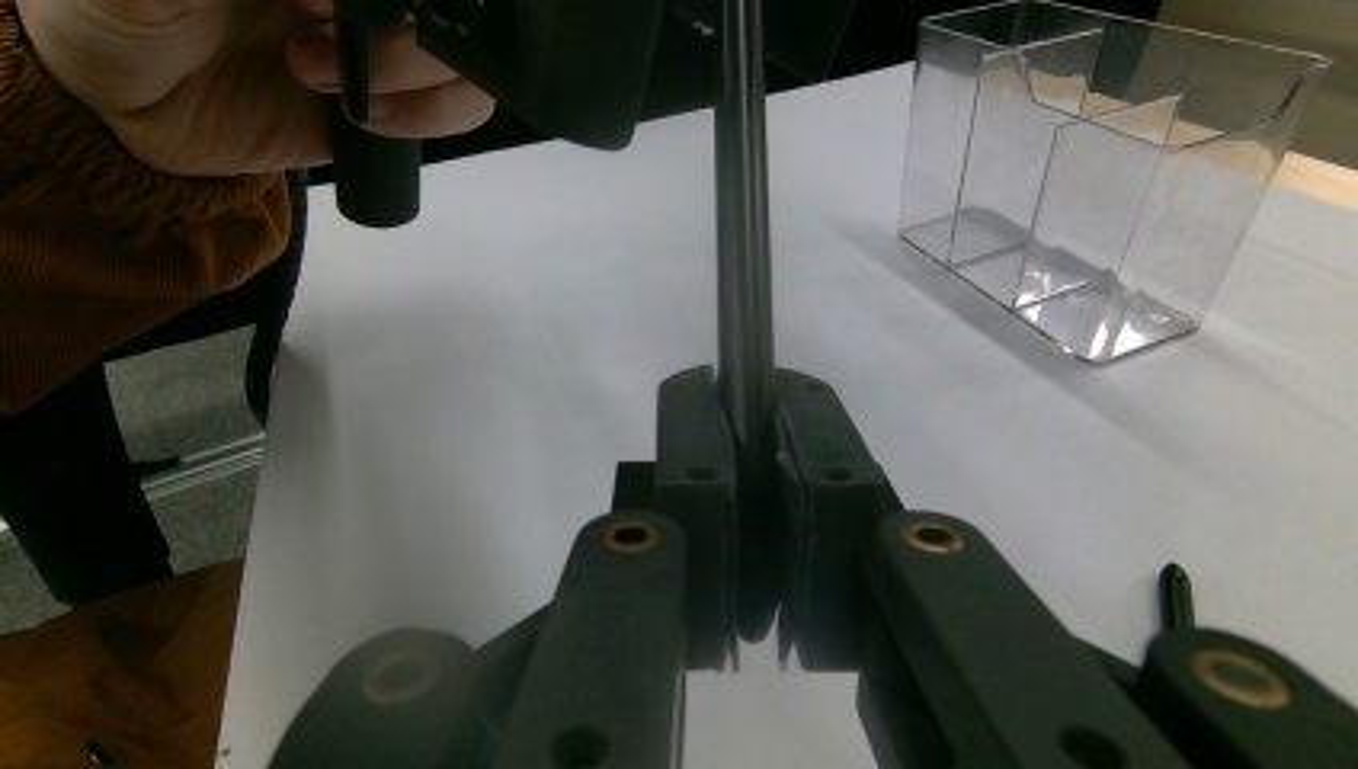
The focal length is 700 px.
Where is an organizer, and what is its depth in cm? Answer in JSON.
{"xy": [1096, 181], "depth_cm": 23.3}
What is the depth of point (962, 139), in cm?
28.6
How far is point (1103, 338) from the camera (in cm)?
25.6
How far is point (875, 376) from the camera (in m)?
0.27
